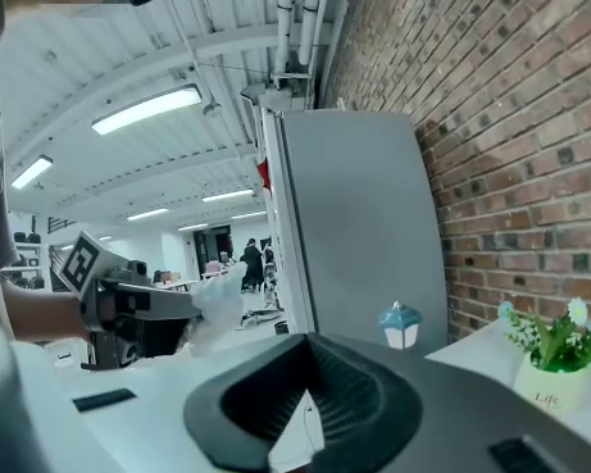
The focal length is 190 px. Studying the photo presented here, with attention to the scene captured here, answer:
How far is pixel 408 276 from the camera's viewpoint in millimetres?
555

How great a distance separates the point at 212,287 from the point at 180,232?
406.8cm

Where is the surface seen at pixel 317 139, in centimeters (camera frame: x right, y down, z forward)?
(6.6, -30.4, 56.9)

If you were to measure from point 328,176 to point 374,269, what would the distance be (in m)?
0.31

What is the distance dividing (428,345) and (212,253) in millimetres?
3699

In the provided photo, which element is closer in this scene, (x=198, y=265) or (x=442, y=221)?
(x=442, y=221)

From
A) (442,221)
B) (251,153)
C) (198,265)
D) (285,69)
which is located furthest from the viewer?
(198,265)

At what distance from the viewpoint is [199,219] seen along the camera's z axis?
3.55m

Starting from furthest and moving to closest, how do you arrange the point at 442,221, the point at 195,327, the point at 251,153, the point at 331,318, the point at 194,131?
the point at 251,153
the point at 194,131
the point at 442,221
the point at 331,318
the point at 195,327

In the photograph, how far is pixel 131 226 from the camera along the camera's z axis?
138.29 inches

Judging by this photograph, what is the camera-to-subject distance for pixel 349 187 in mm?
564

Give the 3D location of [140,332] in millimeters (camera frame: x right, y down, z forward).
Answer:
(-178, 108, 177)

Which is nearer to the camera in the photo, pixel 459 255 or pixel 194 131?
pixel 459 255

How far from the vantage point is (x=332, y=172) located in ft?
1.85

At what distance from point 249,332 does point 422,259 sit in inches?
97.79

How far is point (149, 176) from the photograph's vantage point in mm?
2913

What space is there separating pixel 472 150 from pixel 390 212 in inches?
12.83

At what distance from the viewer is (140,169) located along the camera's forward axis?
9.496ft

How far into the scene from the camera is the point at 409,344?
275mm

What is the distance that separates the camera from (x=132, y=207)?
343.2 centimetres

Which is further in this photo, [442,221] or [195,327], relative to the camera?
[442,221]

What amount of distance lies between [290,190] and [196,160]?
10.122ft

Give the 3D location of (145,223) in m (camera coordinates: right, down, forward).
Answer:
(-3.134, -0.274, 3.543)
